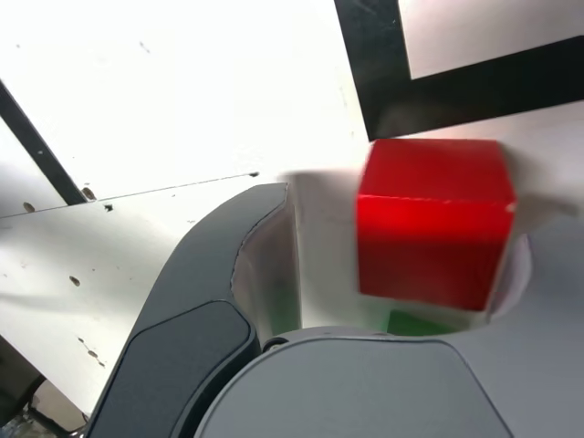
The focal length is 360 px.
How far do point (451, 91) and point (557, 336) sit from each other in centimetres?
8.0

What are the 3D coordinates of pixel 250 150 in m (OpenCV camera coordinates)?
(-0.016, -0.029, 0.151)

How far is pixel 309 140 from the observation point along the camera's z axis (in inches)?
5.48

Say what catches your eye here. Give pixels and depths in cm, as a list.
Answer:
- red cube (429, 229): 9.9 cm

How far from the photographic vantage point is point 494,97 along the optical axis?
0.11 m

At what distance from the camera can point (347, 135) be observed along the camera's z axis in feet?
0.43

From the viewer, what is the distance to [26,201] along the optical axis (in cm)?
23.2

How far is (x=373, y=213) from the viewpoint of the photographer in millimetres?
103

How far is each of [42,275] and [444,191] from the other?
312 mm

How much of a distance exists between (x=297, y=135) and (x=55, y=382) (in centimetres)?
49.7

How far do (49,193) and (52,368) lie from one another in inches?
12.20

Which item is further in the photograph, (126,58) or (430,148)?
(126,58)

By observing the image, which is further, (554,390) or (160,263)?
(160,263)

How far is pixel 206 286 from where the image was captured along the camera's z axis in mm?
82

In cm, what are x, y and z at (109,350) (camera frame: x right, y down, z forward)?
(-16.8, 12.3, 33.0)

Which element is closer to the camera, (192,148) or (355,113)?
(355,113)

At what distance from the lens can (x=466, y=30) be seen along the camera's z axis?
0.336 ft

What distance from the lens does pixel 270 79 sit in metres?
0.13
